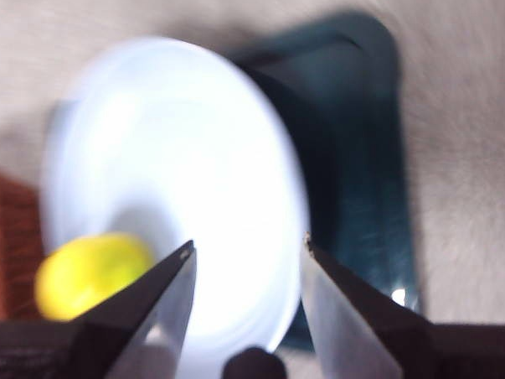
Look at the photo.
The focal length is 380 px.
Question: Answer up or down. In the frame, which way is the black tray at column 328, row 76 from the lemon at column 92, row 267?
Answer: up

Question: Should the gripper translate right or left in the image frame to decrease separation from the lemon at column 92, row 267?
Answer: left

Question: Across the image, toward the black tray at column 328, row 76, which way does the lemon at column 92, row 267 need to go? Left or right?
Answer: right

